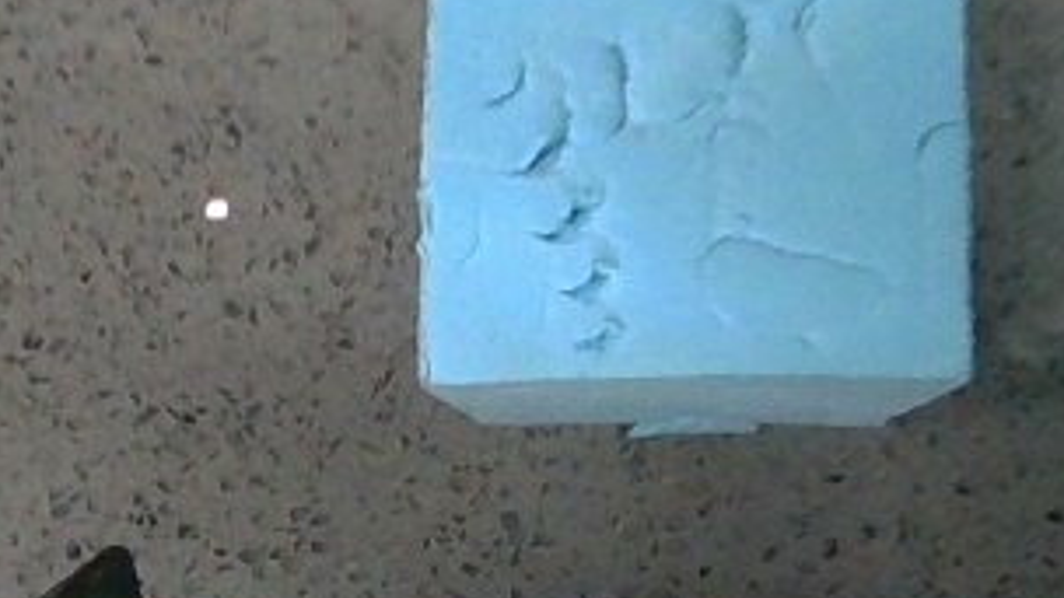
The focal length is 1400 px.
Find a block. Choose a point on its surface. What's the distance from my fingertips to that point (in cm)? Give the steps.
Where the fingertips would meet: at (689, 588), depth ~ 10.0 cm
Block: at (701, 145), depth ~ 14.9 cm
Forward = object depth - fingertip depth = 14.9 - 10.0 = 4.9 cm
Right of the fingertips ~ 0.5 cm
Down from the fingertips ~ -3.6 cm
Distance = sqrt(forward**2 + right**2 + down**2) = sqrt(4.9**2 + 0.5**2 + (-3.6)**2) = 6.1 cm
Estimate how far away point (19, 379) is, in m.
0.209
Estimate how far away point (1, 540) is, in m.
0.205
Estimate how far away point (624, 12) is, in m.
0.152
